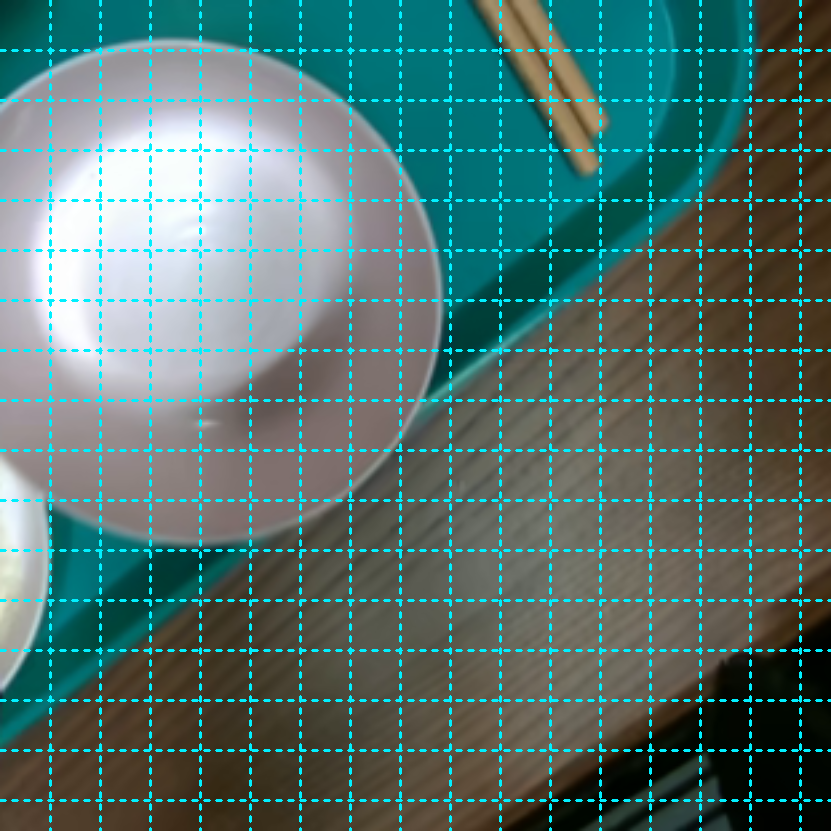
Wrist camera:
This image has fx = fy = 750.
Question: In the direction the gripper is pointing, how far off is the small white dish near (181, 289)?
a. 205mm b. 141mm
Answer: b

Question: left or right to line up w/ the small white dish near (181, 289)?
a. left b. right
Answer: a

